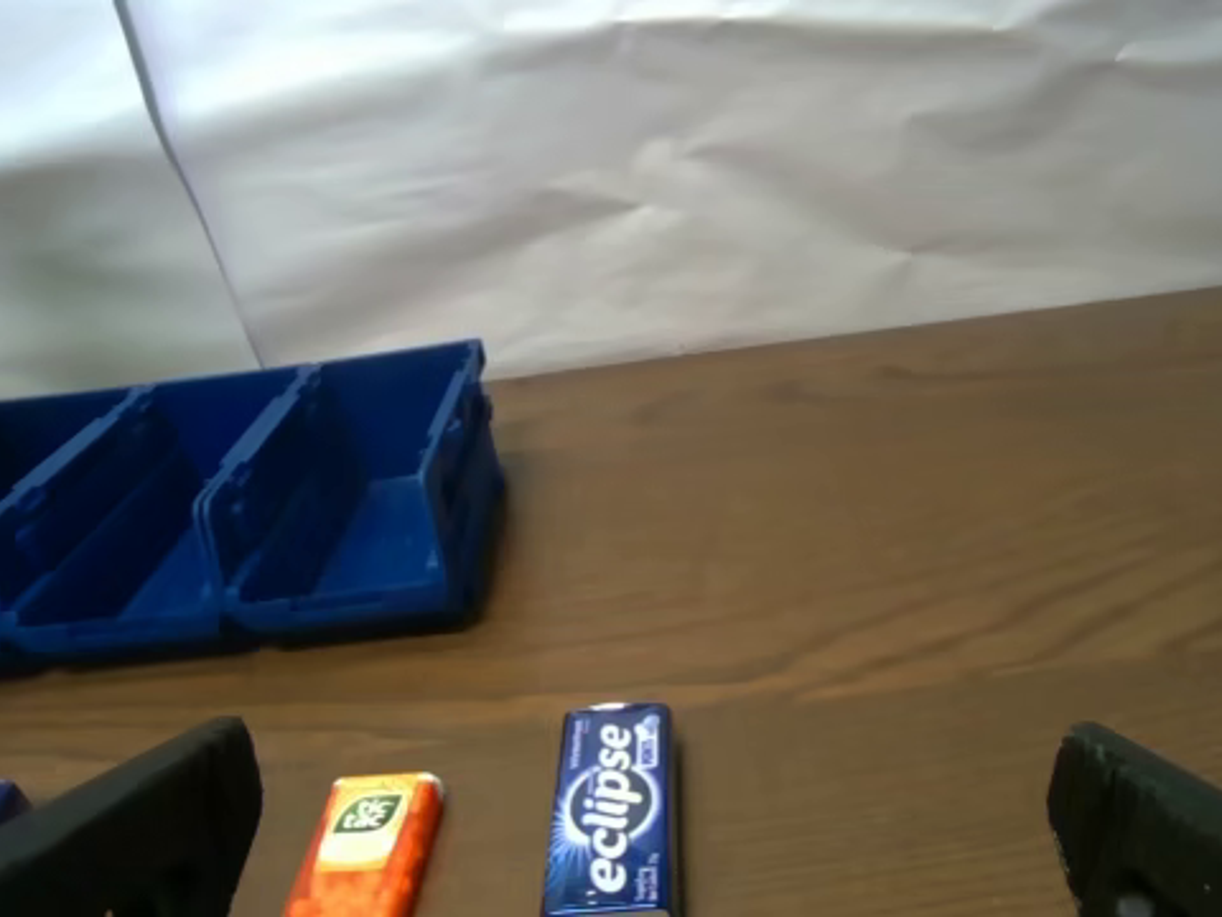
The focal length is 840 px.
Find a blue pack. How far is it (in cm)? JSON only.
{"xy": [612, 816], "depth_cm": 26.3}
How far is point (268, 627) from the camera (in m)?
0.37
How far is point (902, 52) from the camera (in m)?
0.52
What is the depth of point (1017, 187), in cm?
57.2
